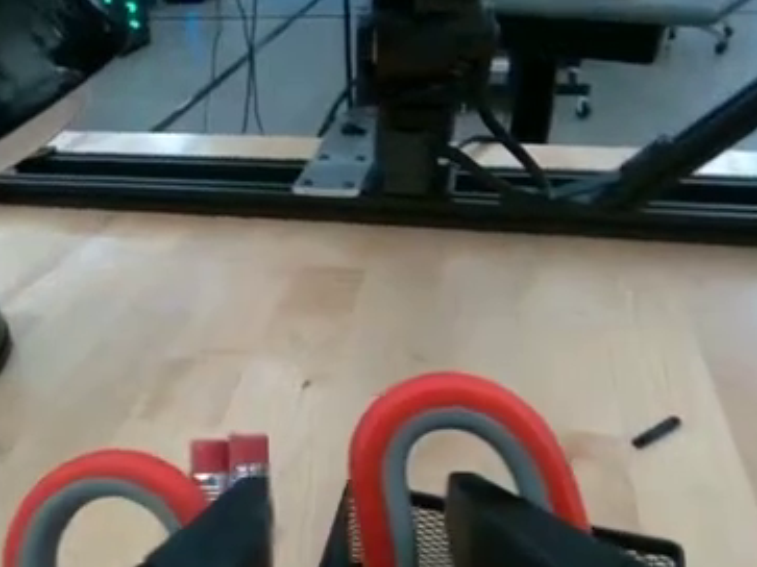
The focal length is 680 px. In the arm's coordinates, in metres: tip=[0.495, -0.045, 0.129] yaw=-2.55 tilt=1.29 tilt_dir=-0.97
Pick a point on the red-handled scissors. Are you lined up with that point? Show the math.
Red-handled scissors: pixel (441, 401)
Where the gripper would land, going straight down: (353, 495)
Offset right in the image ≈ 0.013 m
Offset up in the image ≈ 0.003 m
Image right, in the arm's axes = (cos(yaw), sin(yaw)) = (cos(-2.55), sin(-2.55)) = (-0.830, -0.558)
Image up, in the arm's axes = (-sin(yaw), cos(yaw)) = (0.558, -0.830)
Move = offset right · image right + offset up · image up = 0.013 · (-0.830, -0.558) + 0.003 · (0.558, -0.830) = (-0.009, -0.010) m
Target = tip + move = (0.495, -0.045) + (-0.009, -0.010) = (0.486, -0.055) m
Distance to move = √((-0.009)² + (-0.010)²) = 0.013 m
Lined up (within 0.02 m)? 0.013 < 0.02, so yes
